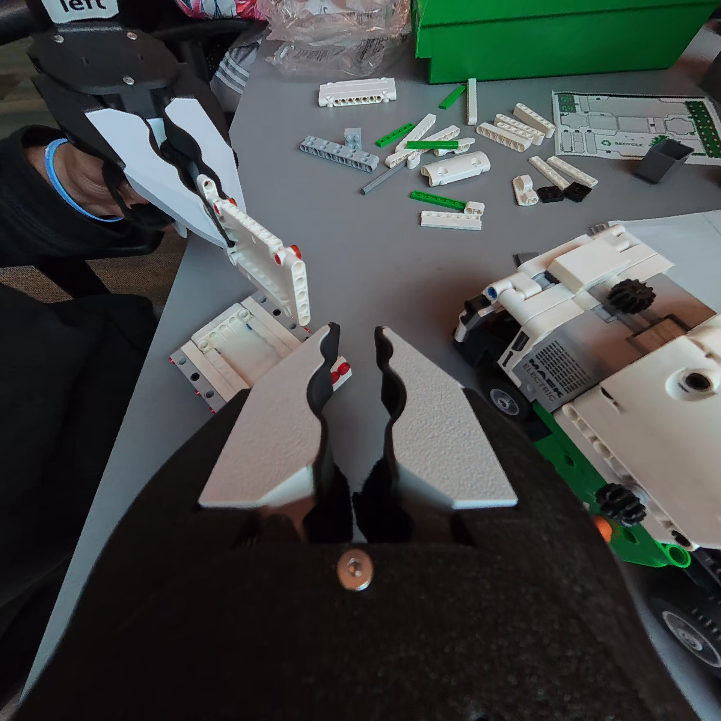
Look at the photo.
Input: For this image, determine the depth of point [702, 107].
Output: 299 millimeters
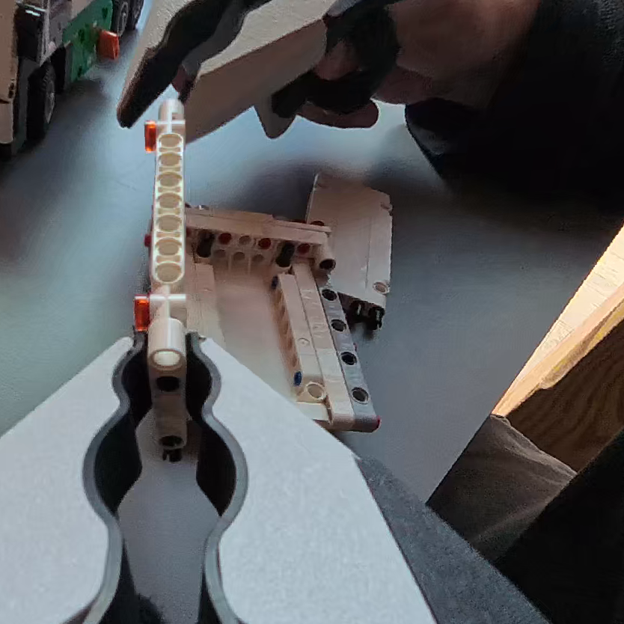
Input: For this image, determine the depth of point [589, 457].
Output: 1012 millimeters
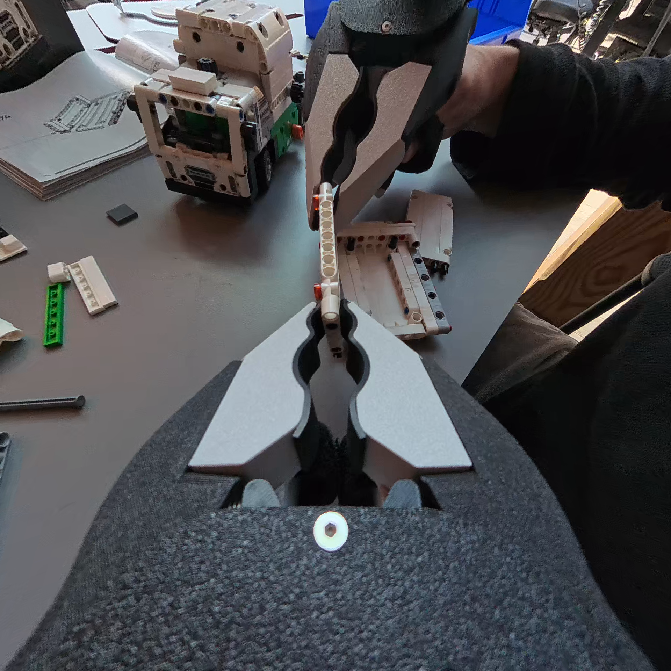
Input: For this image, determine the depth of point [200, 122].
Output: 204 millimeters
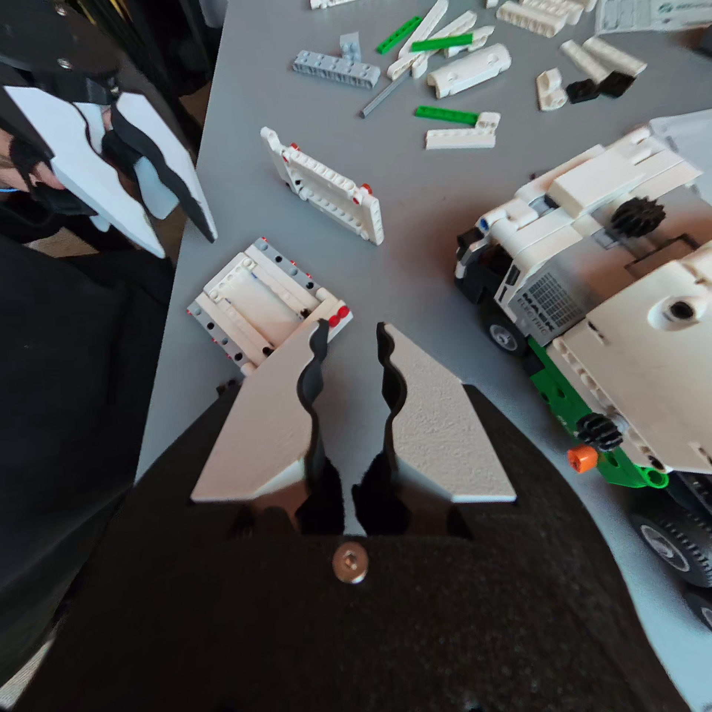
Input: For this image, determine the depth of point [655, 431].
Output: 96 millimeters
